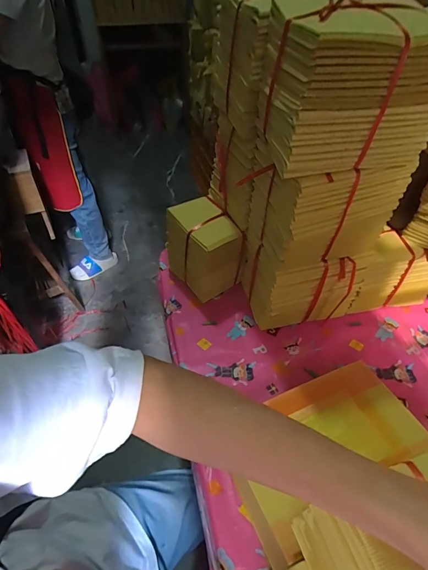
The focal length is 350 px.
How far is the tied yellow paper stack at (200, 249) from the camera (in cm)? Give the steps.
Edge pixels: (204, 196), (204, 302)
Actual size ≈ 19.4 cm
Size in the image = 302 - 196 = 106 px
Depth = focal length × actual size / size in the image = 350 × 19.4 / 106 = 64.1 cm
